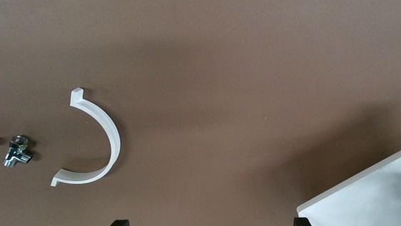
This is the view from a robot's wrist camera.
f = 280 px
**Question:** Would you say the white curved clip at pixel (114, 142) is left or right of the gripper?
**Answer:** left

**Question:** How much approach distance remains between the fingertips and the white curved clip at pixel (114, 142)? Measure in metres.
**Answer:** 0.306

